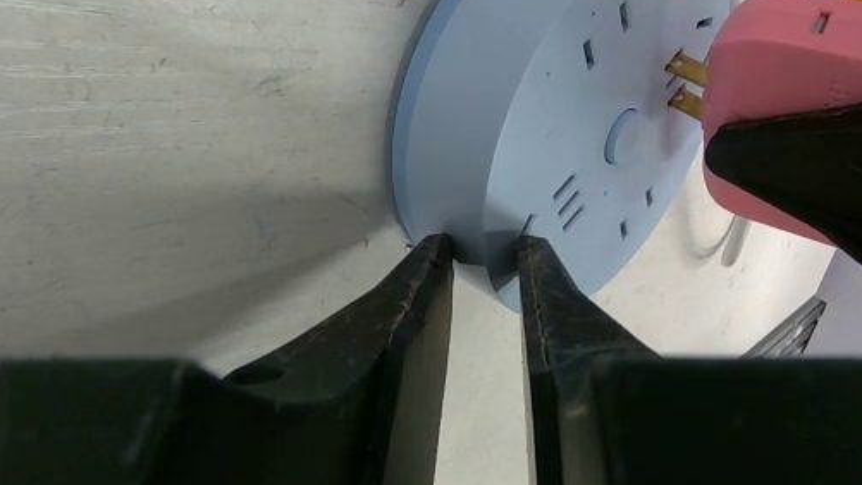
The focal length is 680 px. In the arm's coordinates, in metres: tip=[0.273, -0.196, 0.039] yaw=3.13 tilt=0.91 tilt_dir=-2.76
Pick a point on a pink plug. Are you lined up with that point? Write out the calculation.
Pink plug: pixel (794, 52)
Where the gripper would land, going straight down: (484, 250)
Gap right in the picture ≈ 0.048 m
Gap up in the picture ≈ 0.043 m
Picture right, in the arm's axes = (cos(yaw), sin(yaw)) = (cos(3.13), sin(3.13)) = (-1.000, 0.012)
Picture up, in the arm's axes = (-sin(yaw), cos(yaw)) = (-0.012, -1.000)
Move = gap right × picture right + gap up × picture up = 0.048 × (-1.000, 0.012) + 0.043 × (-0.012, -1.000) = (-0.049, -0.042) m
New position = tip + move = (0.273, -0.196) + (-0.049, -0.042) = (0.224, -0.238) m
Distance to move = √((-0.049)² + (-0.042)²) = 0.065 m
Lined up (within 0.02 m)? 0.065 ≥ 0.02, so no
